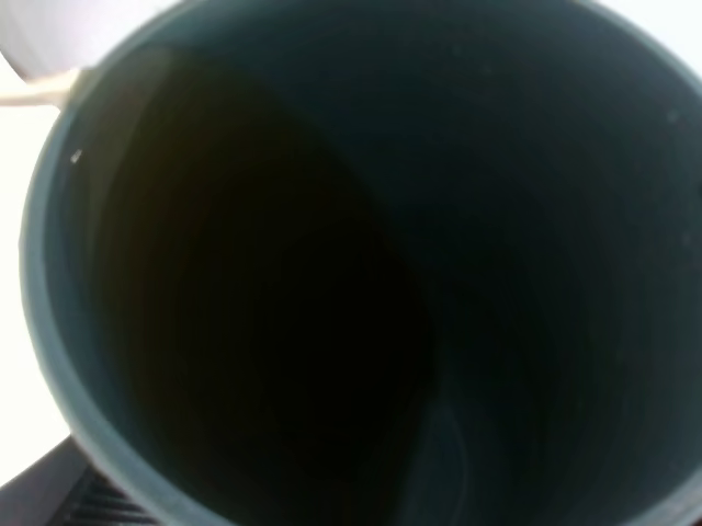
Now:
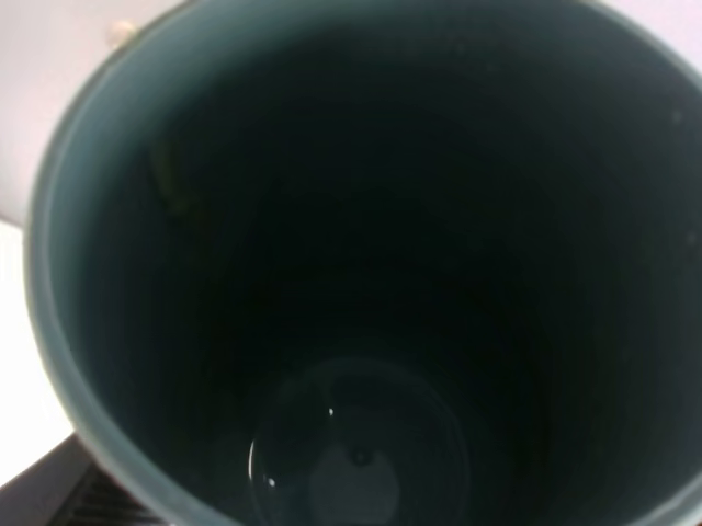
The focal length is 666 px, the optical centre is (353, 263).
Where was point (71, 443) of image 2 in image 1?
on the gripper
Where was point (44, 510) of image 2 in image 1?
on the gripper
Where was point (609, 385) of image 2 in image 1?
on the gripper
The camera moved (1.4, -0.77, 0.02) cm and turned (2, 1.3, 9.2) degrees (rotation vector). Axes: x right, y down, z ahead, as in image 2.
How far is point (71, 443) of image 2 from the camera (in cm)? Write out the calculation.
Same point in image 1: it moves with the camera, so can't triangulate
Estimated depth ≈ 9.2 cm
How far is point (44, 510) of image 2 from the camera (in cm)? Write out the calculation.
Same point in image 1: it moves with the camera, so can't triangulate
Estimated depth ≈ 7.7 cm
